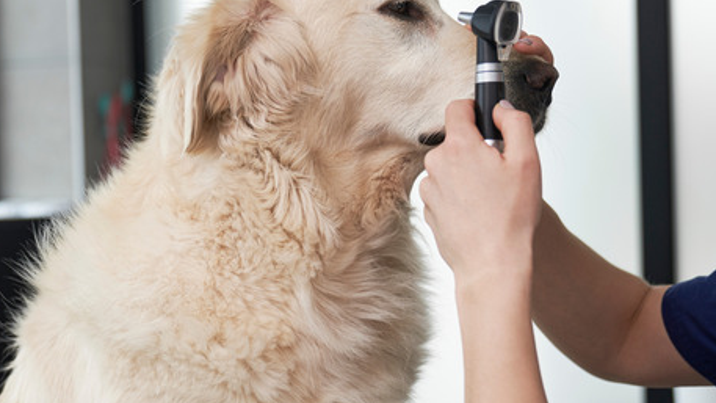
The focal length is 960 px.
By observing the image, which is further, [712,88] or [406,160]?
[712,88]

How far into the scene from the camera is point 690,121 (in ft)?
9.09

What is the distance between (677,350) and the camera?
1.21 metres

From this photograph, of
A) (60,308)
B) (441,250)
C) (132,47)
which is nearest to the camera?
(441,250)

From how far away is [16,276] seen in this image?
2.27 metres

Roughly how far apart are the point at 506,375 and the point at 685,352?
1.50ft

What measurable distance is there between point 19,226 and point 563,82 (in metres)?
1.59

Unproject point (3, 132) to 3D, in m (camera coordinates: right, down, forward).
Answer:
(-1.19, -0.23, 3.25)

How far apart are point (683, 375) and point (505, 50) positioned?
49 centimetres

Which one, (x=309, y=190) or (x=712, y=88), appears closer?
(x=309, y=190)

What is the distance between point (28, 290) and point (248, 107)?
3.38 ft

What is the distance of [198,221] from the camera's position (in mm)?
1166

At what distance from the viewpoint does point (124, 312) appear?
3.65 feet

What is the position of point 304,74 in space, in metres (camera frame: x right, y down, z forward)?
(-0.07, -0.17, 1.25)

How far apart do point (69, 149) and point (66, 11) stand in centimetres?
45

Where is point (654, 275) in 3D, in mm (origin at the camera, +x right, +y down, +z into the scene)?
(883, 219, 2837)

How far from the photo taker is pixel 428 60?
1.27 m

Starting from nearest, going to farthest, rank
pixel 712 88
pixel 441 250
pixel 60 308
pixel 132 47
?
1. pixel 441 250
2. pixel 60 308
3. pixel 712 88
4. pixel 132 47

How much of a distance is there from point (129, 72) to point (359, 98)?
2371 millimetres

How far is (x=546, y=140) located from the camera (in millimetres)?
2628

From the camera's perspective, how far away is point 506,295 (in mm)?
845

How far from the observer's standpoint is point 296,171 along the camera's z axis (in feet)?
4.01

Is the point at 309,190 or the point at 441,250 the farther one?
the point at 309,190
